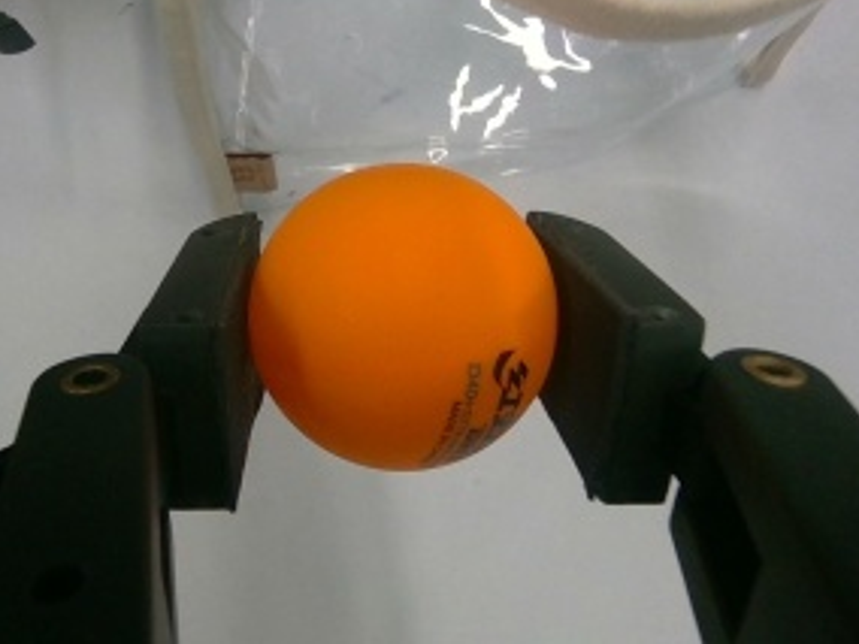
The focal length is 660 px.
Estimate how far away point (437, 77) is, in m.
0.305
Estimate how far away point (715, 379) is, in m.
0.072
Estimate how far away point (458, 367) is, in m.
0.083
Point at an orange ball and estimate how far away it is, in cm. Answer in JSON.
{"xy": [403, 294], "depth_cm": 8.3}
